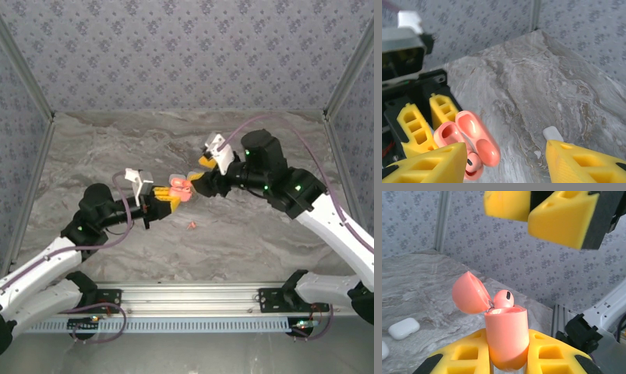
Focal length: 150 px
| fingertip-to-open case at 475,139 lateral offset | 3cm left |
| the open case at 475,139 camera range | 14cm |
